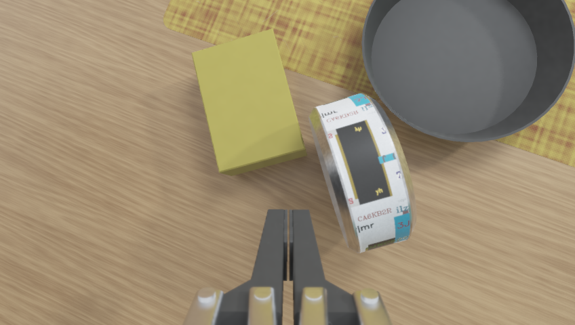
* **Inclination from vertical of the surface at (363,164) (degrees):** 87
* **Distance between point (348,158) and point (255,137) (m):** 0.078
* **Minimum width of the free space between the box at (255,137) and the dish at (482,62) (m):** 0.050
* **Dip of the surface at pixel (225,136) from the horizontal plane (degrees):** 0
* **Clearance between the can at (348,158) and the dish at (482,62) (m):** 0.013
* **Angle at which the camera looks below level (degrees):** 81
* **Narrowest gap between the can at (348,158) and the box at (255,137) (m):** 0.007
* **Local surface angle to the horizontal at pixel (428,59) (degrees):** 0
